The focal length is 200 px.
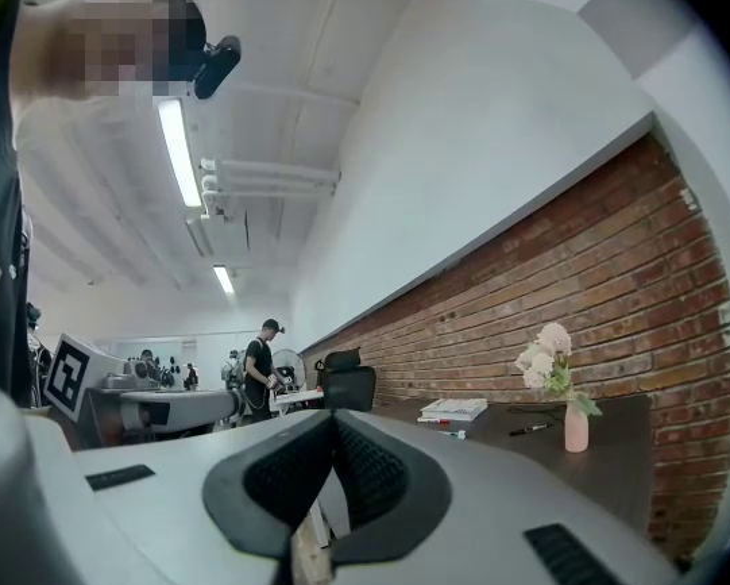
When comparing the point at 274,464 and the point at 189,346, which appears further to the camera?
the point at 189,346

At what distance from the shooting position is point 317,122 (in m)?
1.649

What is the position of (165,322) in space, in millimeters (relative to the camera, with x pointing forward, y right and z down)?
(3602, -4944, 665)

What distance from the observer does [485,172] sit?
27.01 inches

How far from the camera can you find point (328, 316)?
2.430 m

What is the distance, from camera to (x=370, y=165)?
1425mm

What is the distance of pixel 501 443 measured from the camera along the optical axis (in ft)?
1.480

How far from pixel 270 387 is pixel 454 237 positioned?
235.6 centimetres

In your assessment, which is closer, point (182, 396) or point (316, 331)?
point (182, 396)

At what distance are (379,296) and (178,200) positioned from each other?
10.127ft

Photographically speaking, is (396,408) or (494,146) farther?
(396,408)

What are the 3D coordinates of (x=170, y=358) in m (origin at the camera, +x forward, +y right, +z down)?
(3.468, -4.713, 1.569)

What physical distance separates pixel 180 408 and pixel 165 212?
373.5cm

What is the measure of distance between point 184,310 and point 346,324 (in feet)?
15.466

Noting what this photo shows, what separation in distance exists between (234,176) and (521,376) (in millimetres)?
2564

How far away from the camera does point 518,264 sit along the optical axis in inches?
28.72

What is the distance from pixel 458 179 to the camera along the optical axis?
31.45 inches

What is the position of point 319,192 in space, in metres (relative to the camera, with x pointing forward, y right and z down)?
(2.058, -0.473, -1.092)

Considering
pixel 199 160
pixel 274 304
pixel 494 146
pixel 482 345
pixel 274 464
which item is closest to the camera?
pixel 274 464

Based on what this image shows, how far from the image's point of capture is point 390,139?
1180 millimetres

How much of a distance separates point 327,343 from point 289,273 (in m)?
2.216

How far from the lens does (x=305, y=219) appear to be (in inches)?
115.28

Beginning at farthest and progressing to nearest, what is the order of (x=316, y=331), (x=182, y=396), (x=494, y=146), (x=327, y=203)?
(x=316, y=331) > (x=327, y=203) > (x=494, y=146) > (x=182, y=396)
